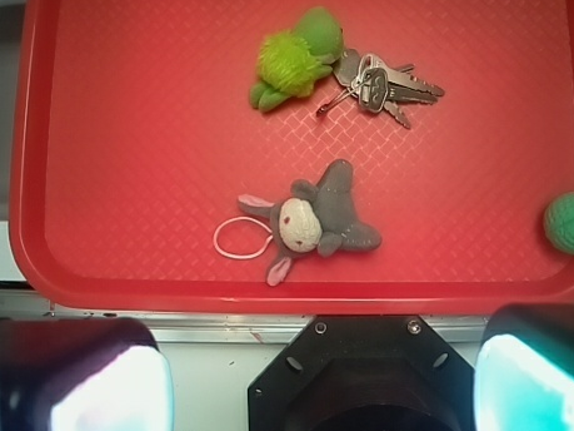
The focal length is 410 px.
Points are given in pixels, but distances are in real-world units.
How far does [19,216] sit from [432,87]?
12.27 inches

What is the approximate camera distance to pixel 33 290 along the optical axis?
0.316 meters

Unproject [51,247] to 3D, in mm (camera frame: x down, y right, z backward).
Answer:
(24, -175, -310)

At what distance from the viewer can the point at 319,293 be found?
0.916 feet

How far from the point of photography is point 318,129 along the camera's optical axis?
0.969ft

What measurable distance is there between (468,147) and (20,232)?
328 mm

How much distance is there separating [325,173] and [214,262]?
101 mm

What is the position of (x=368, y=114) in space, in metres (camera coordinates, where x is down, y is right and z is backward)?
(-0.072, 0.058, -0.292)

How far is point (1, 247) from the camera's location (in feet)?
1.066

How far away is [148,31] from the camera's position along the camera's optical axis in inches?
12.23

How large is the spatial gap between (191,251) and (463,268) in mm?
192

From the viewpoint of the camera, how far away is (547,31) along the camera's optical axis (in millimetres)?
286

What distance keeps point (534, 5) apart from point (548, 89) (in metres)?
0.068

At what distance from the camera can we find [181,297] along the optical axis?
0.284 meters

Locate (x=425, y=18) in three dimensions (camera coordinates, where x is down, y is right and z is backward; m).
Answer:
(-0.148, 0.104, -0.294)

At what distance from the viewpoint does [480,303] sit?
26.6 cm

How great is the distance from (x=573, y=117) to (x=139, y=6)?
1.116 ft

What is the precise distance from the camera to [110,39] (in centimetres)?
31.3
